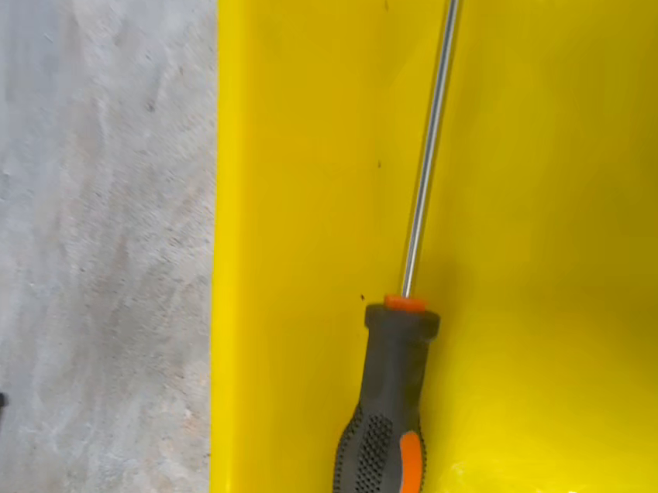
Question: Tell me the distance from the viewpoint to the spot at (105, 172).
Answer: I'd say 0.316 metres.

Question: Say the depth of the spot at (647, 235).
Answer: 0.149 metres or so.

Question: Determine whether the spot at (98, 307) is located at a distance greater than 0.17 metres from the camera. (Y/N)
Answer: Y

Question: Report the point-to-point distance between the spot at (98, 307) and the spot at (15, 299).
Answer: roughly 0.105 metres

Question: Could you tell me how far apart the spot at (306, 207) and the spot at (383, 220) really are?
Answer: They're about 0.039 metres apart.

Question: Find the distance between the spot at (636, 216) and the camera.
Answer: Looks like 0.151 metres.

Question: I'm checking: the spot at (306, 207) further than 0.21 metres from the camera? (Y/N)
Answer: N

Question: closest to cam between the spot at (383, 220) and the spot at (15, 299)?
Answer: It's the spot at (383, 220).

